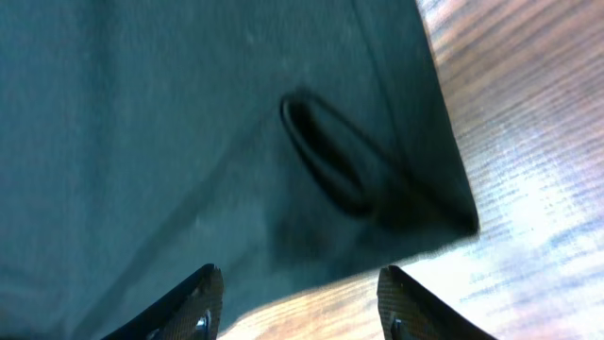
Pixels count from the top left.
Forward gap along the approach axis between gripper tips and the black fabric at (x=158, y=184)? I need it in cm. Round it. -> 7
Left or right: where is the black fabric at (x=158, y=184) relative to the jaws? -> left
